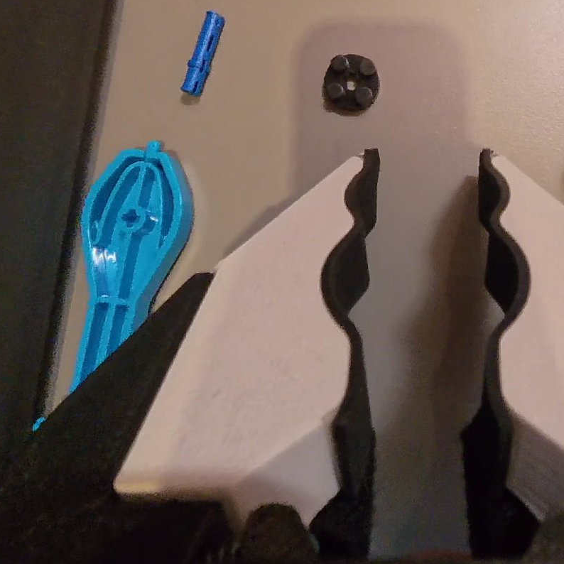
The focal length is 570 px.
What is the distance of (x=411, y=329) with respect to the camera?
0.157m

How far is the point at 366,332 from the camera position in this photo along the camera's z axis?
6.31 inches

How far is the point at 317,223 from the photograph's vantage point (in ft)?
0.346

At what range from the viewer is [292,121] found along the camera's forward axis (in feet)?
0.535

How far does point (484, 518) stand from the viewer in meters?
0.154

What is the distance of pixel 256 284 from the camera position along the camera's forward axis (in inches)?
3.74
